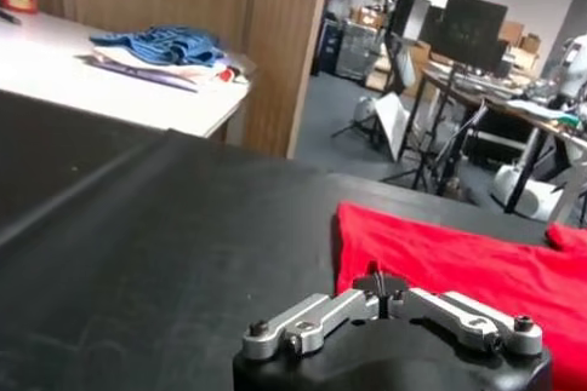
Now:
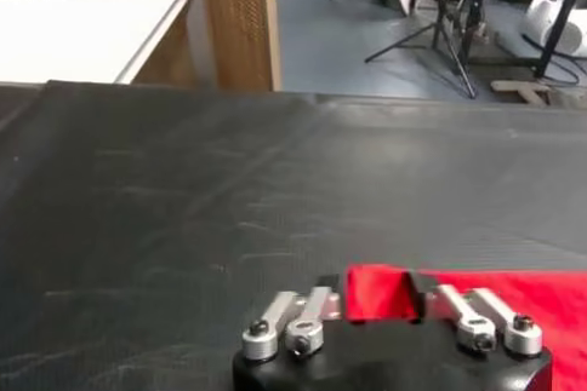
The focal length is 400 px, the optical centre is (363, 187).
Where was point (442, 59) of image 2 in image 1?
hidden
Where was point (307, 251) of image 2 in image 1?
[314, 231]
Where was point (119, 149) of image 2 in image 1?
[212, 167]
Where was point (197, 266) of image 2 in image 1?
[255, 223]
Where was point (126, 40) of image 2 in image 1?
[207, 120]
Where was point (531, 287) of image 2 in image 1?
[433, 265]
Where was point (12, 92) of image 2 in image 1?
[149, 129]
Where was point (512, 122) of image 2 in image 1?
[445, 206]
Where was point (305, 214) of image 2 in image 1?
[314, 217]
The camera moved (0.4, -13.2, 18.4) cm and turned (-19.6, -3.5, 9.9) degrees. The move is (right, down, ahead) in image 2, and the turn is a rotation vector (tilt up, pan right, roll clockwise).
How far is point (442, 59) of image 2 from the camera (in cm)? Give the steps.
In image 1: hidden, so can't triangulate
Estimated depth ≈ 231.7 cm
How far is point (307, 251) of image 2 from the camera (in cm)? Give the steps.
In image 1: (314, 231)
Lens distortion: small
Without the rotation = (314, 231) rotated by (19.6, 3.5, -9.9) degrees = (334, 99)
Disparity in y = 99 − 251 = -152 px
Pixels from centre = 99 − 187 = -88 px
Depth = (focal length × move down − pixels from centre × move ahead) ÷ disparity = (400 × (-13.2) − (-88) × 18.4) ÷ (-152) = (-5280 − (-1619.2)) ÷ (-152) = -3660.8 ÷ (-152) = 24.1 cm
